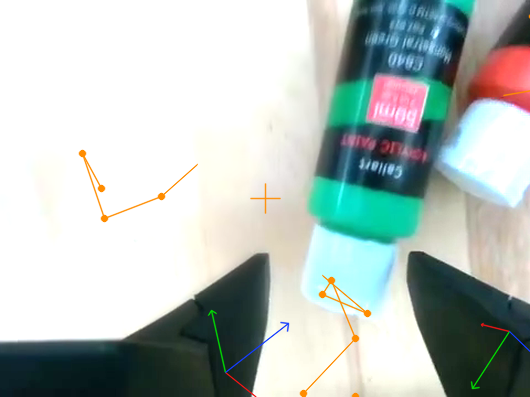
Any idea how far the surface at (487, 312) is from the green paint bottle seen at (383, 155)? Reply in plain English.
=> Estimated: 4.5 cm.
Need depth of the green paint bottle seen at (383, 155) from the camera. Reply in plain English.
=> I'd say 9.1 cm.
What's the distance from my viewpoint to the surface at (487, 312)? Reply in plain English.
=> Its depth is about 6.3 cm.
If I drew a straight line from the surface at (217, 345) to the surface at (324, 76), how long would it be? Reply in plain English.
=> That's roughly 9.6 cm.
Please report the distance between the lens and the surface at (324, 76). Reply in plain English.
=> The surface at (324, 76) sits about 12.3 cm away.
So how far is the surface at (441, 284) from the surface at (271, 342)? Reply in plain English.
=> Roughly 7.5 cm in a straight line.
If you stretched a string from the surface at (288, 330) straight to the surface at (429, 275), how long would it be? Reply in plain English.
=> It comes to 6.5 cm.
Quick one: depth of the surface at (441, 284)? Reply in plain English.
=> Roughly 8.0 cm.
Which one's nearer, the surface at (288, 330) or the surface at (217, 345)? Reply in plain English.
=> the surface at (217, 345)
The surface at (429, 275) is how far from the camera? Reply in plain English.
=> Roughly 8.5 cm.
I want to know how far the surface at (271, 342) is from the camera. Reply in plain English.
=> Somewhere near 13.4 cm.
